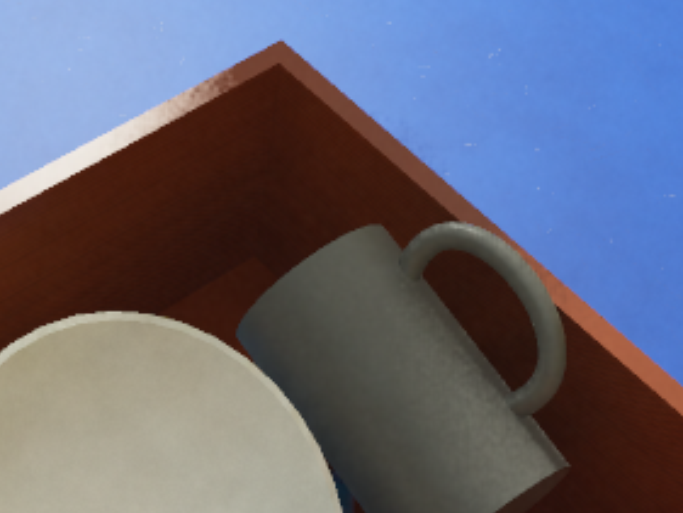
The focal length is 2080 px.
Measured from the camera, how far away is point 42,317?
2.651ft

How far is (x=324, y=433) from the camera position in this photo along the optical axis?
2.446ft

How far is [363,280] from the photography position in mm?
743

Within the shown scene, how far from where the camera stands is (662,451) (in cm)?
73.8
